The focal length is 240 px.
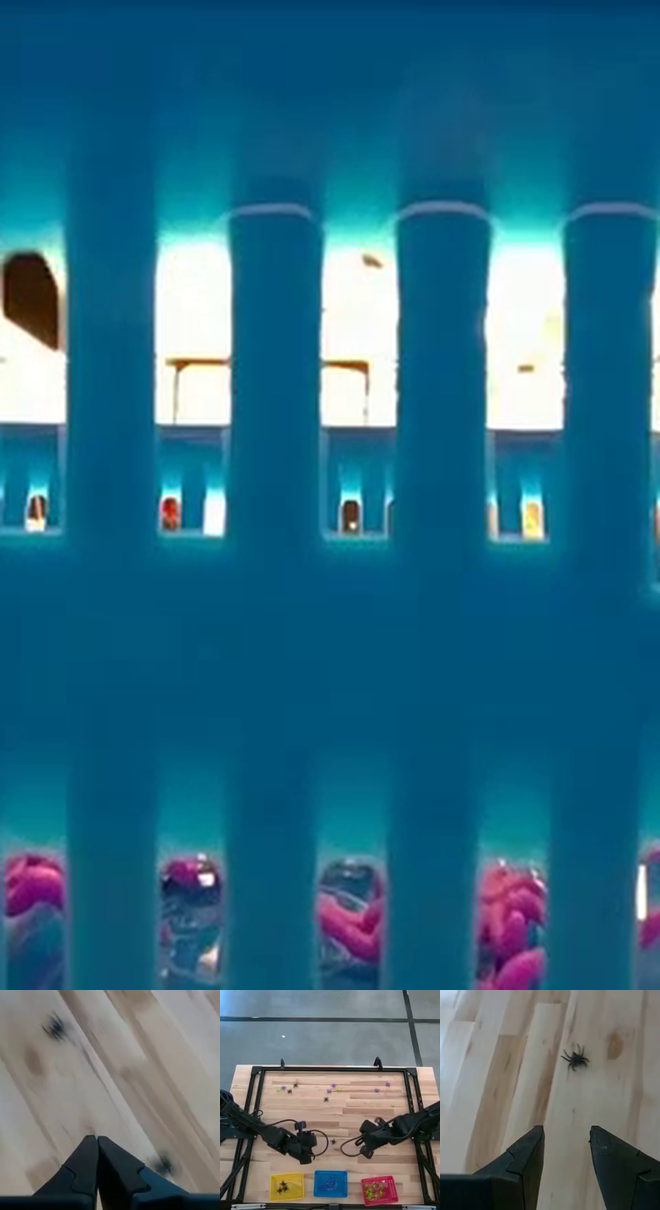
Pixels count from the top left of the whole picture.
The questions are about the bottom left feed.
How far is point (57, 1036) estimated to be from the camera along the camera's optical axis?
26.9 cm

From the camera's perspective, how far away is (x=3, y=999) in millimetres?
274

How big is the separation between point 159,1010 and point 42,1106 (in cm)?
16.6

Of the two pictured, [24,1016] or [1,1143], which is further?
[24,1016]

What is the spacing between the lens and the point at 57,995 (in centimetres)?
27.6

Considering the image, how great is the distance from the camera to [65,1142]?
252mm

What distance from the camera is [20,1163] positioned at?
0.248 metres

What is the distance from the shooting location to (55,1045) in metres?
0.267

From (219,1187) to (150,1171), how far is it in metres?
0.210

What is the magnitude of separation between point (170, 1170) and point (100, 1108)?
9.4 centimetres

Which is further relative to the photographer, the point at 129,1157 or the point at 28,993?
the point at 28,993

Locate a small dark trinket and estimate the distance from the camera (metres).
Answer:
(164, 1165), 0.251 metres

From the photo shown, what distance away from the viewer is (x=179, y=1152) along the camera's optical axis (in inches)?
9.99

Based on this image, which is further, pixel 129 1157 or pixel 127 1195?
pixel 129 1157

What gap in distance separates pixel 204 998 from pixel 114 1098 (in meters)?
0.146

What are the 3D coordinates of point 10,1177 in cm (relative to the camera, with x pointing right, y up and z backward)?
(-10.7, -8.4, -24.5)

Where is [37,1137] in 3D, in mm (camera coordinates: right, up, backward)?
(-79, -41, -252)

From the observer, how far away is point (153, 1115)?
10.17 inches
